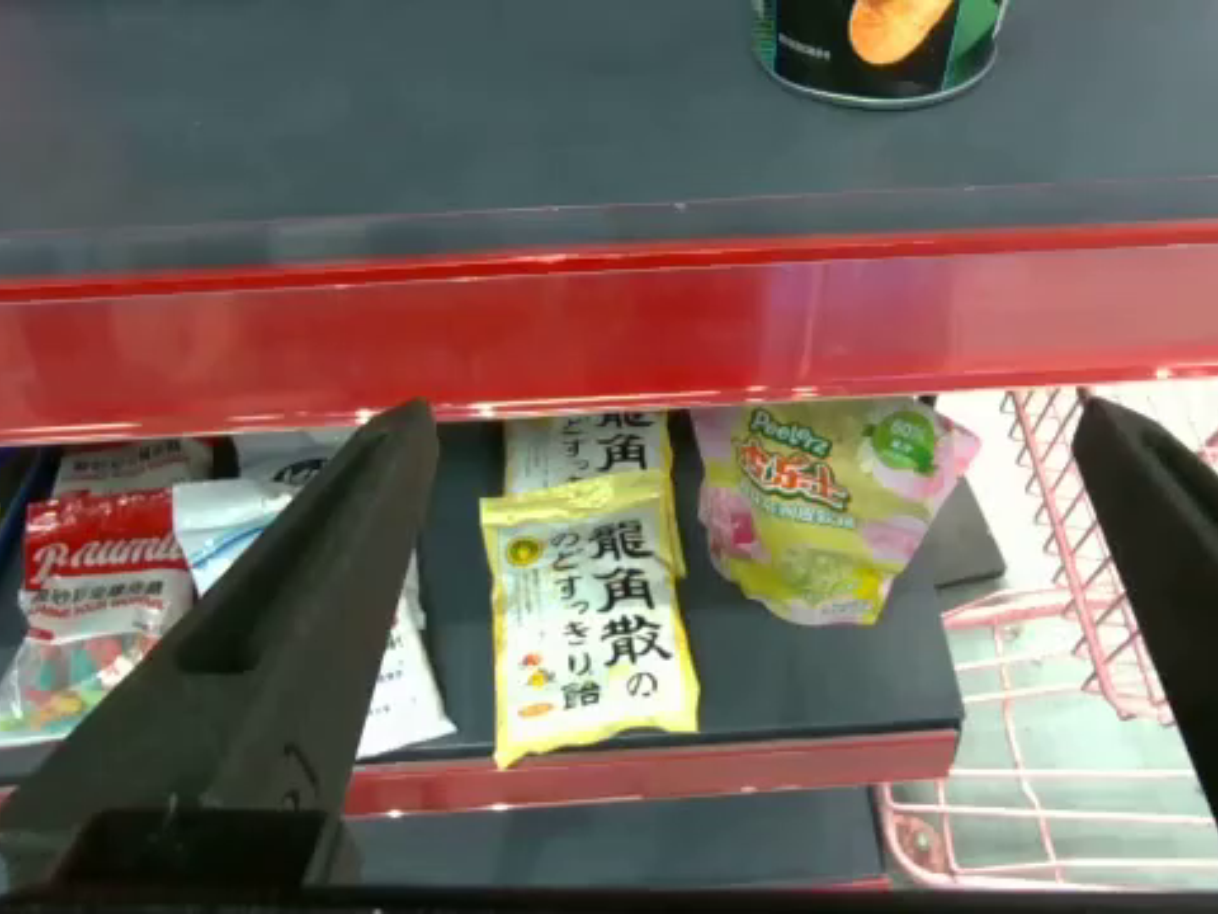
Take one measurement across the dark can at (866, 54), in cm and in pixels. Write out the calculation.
Actual size ≈ 5.7 cm
Opposite edges: (757, 54), (993, 54)
Apparent size = 993 - 757 = 236 px
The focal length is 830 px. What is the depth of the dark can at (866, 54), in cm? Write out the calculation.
Distance = focal length · actual size / apparent size = 830 · 5.7 / 236 = 20.0 cm
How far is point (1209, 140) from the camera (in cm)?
19.0
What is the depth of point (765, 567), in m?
0.534
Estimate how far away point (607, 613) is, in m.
0.539
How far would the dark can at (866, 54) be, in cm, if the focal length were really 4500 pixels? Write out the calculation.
Distance = focal length · actual size / apparent size = 4500 · 5.7 / 236 = 108.7 cm
